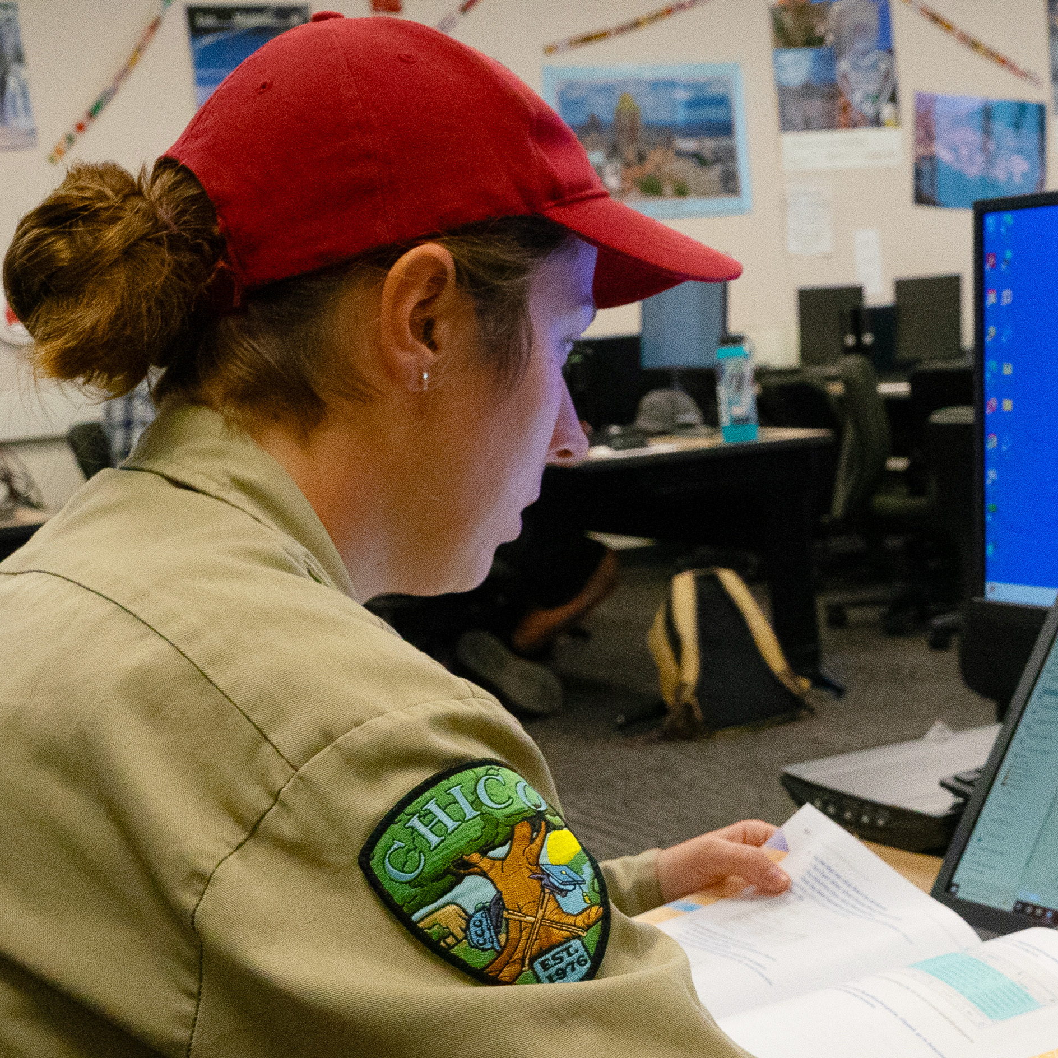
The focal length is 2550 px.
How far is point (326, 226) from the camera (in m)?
1.264
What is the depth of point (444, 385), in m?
1.313
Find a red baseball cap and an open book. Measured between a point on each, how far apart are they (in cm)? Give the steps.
Red baseball cap: at (403, 159), depth ≈ 127.0 cm
Open book: at (922, 992), depth ≈ 145.2 cm
Difference in the image plane ≈ 51.2 cm
Depth difference = 145.2 - 127.0 = 18.2 cm
Straight-line distance = sqrt(difference in the image plane^2 + depth difference^2) = sqrt(51.2^2 + 18.2^2) = 54.3 cm
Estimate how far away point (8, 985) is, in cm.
114.4
